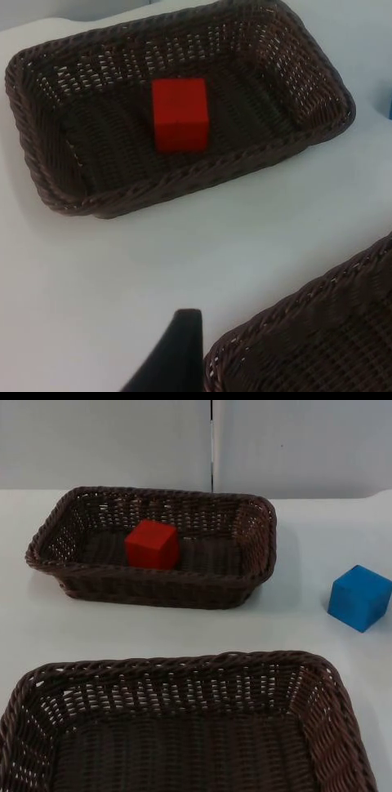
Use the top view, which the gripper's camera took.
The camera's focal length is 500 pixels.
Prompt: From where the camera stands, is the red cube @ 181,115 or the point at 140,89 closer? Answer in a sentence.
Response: Between the red cube @ 181,115 and the point at 140,89, the one closer to the camera is the red cube @ 181,115.

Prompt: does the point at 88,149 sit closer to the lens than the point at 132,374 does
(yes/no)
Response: no

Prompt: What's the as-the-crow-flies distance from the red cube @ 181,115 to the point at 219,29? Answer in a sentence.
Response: Measured point to point, the red cube @ 181,115 and the point at 219,29 are 5.3 inches apart.

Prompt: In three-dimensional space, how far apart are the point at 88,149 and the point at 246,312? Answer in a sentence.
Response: The point at 88,149 and the point at 246,312 are 8.5 inches apart.

